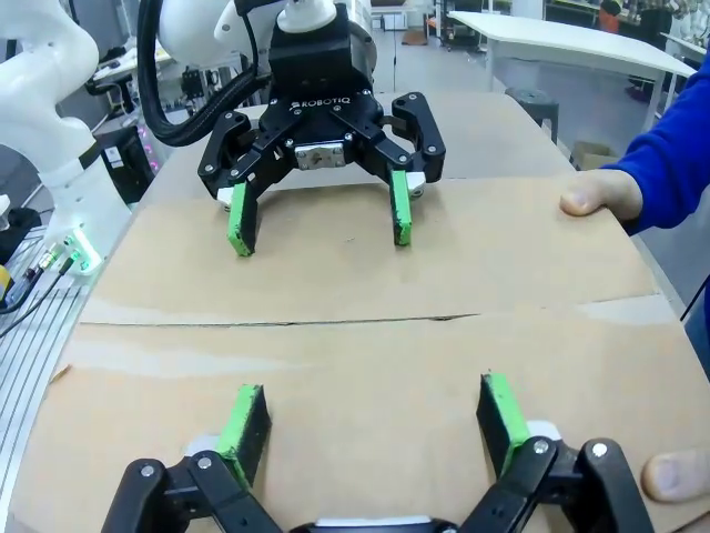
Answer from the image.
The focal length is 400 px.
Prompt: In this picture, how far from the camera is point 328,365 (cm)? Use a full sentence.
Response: In camera coordinates, point 328,365 has a depth of 16.0cm.

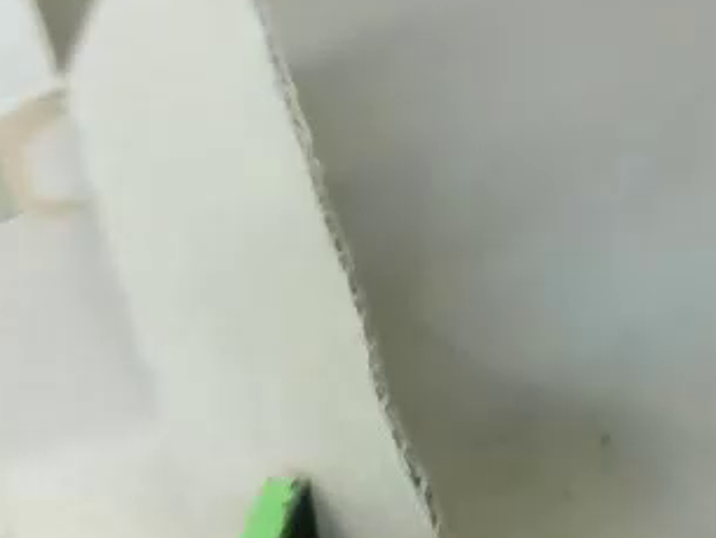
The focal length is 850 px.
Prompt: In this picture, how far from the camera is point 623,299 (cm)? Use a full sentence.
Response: In camera coordinates, point 623,299 has a depth of 31.9cm.

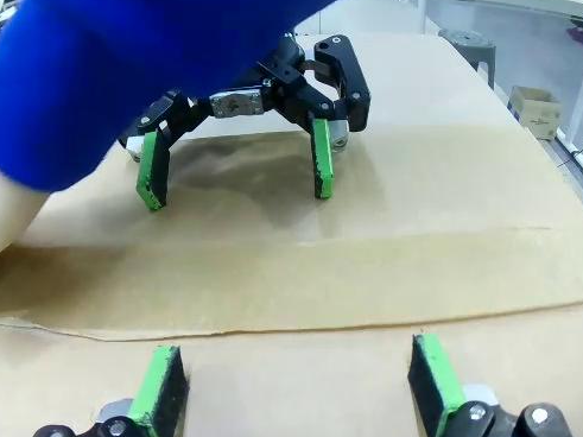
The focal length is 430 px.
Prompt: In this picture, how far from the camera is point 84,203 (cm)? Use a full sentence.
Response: In camera coordinates, point 84,203 has a depth of 26.0cm.

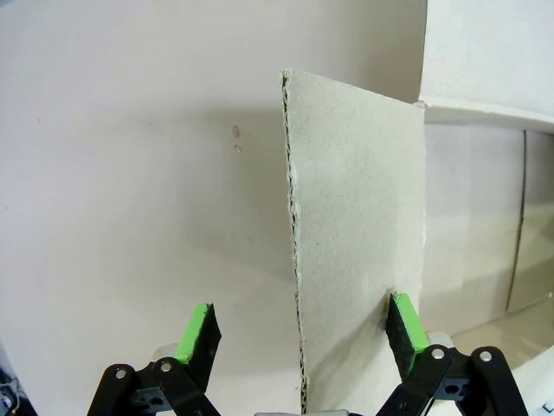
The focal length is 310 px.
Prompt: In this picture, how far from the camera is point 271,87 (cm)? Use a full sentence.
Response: In camera coordinates, point 271,87 has a depth of 24.8cm.

